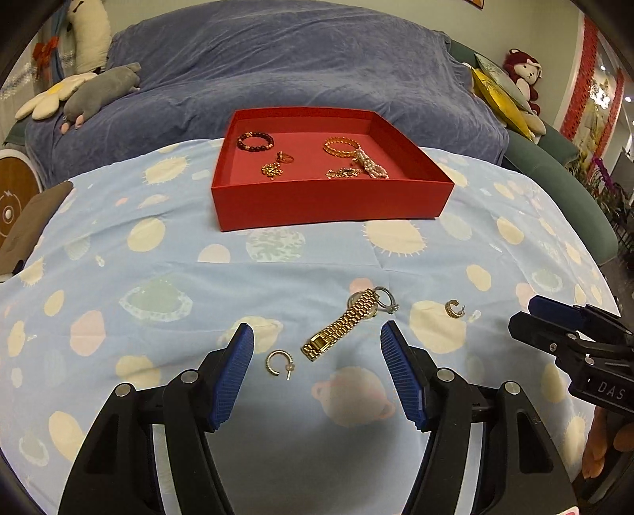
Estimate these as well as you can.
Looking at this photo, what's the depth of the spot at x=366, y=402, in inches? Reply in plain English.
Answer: In this image, the depth of the spot at x=366, y=402 is roughly 5.4 in.
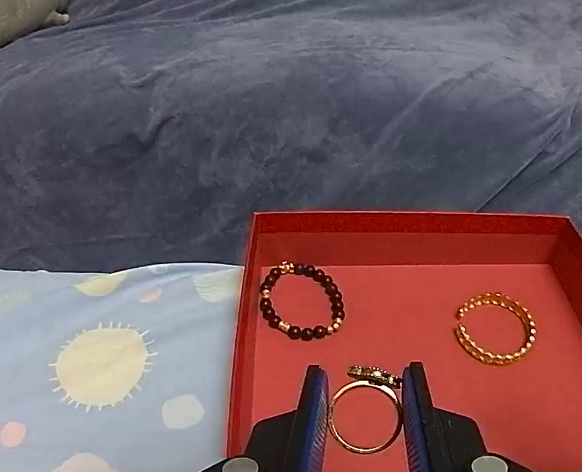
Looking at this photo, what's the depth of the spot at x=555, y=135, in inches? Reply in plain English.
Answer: In this image, the depth of the spot at x=555, y=135 is roughly 26.6 in.
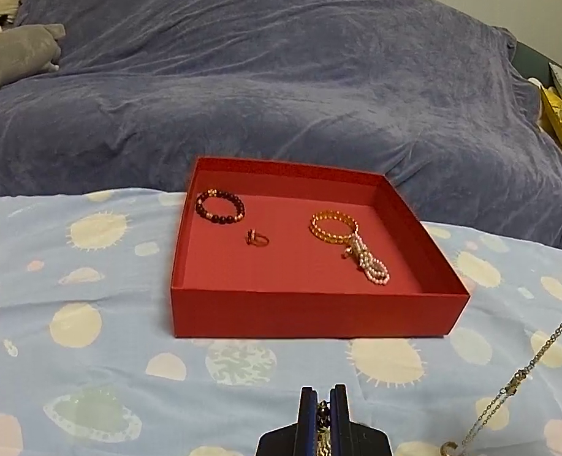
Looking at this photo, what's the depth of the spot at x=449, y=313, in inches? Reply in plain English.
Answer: In this image, the depth of the spot at x=449, y=313 is roughly 11.5 in.
